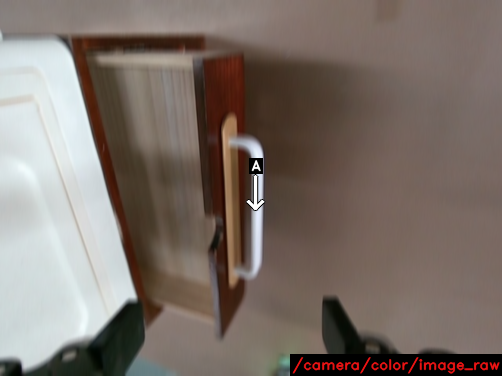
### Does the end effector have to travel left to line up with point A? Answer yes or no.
No

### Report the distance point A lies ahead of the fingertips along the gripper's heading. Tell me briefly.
Approximately 147 millimetres.

